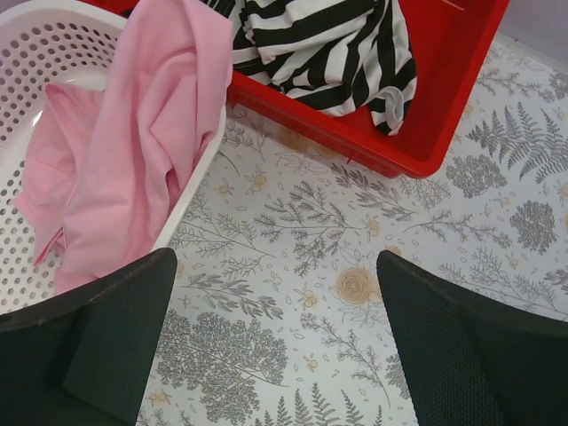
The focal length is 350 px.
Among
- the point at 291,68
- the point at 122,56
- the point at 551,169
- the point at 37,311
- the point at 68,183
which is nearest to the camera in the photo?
the point at 37,311

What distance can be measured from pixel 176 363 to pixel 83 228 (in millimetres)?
169

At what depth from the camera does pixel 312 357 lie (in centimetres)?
36.5

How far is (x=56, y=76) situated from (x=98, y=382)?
39.6cm

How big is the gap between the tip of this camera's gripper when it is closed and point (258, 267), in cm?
23.2

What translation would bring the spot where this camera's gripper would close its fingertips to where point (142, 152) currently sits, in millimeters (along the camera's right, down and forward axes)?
(-108, -70, 131)

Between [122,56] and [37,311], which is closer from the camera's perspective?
[37,311]

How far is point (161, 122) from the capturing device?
0.281 metres

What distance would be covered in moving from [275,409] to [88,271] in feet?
0.746

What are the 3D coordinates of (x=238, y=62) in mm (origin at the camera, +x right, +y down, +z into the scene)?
(-43, -170, 383)

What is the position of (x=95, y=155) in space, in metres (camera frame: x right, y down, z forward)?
(-0.146, -0.049, 0.278)

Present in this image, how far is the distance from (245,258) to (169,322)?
103mm

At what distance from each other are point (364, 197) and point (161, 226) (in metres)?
0.224

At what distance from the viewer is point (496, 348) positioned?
68 millimetres

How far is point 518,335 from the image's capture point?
0.063 meters

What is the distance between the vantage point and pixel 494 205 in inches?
16.06

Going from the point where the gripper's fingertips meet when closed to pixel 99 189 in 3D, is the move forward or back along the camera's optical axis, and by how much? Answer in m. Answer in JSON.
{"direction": "forward", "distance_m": 0.131}

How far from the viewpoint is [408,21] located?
1.416 ft

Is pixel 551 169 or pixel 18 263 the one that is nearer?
pixel 18 263

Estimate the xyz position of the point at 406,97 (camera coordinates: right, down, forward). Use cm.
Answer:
(14.4, -13.2, 38.4)

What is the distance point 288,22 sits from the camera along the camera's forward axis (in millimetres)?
349

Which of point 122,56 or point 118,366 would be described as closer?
point 118,366

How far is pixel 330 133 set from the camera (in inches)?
13.08

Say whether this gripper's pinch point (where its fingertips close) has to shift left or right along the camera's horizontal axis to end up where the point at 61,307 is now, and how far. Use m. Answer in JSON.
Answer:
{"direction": "left", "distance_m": 0.051}

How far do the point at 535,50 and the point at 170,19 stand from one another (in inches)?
18.11

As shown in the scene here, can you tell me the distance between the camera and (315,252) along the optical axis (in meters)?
0.384

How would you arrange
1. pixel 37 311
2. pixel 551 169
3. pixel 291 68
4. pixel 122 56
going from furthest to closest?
pixel 551 169 > pixel 291 68 > pixel 122 56 > pixel 37 311
